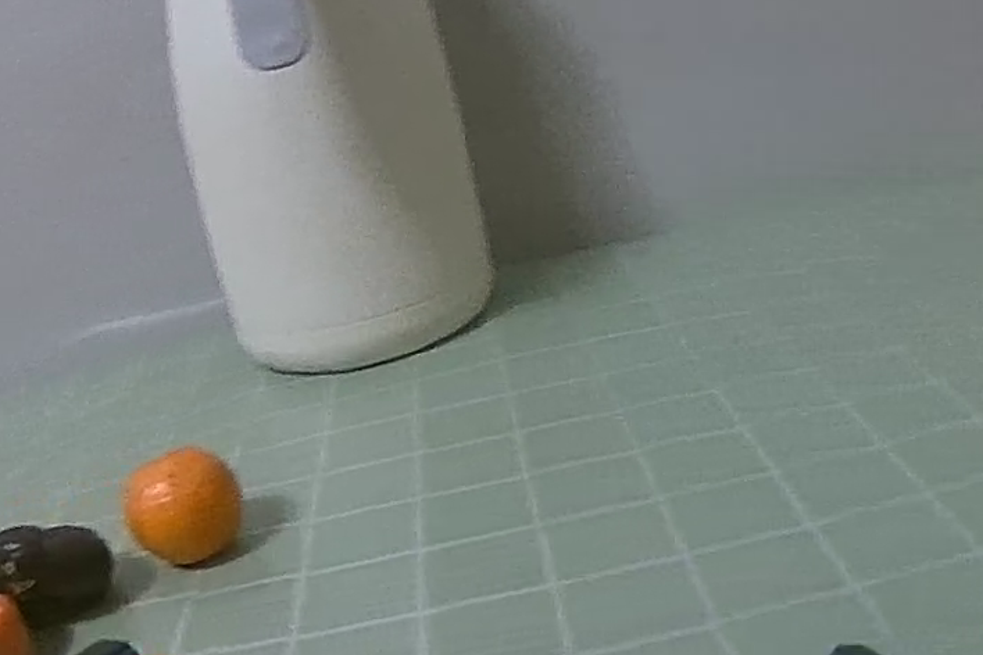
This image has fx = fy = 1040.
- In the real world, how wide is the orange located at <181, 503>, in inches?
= 1.5
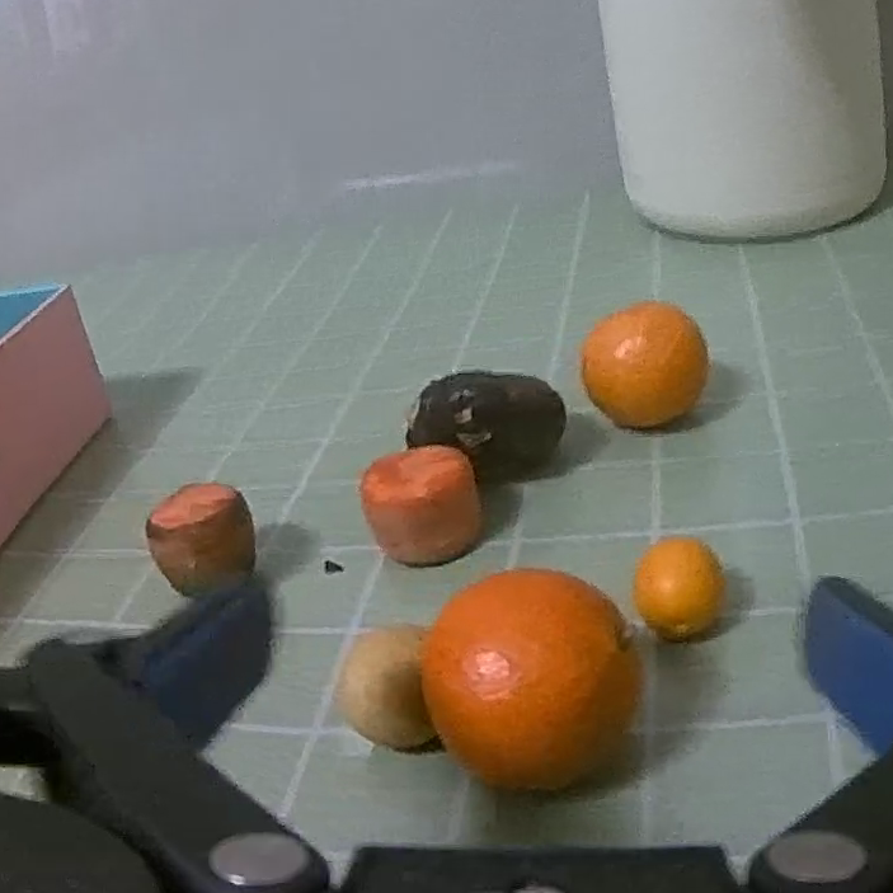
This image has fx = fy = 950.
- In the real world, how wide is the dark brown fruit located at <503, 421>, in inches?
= 1.0
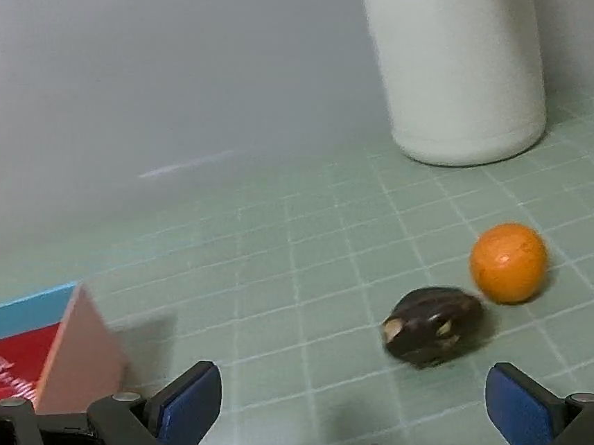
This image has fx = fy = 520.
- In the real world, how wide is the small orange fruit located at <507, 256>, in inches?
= 1.4
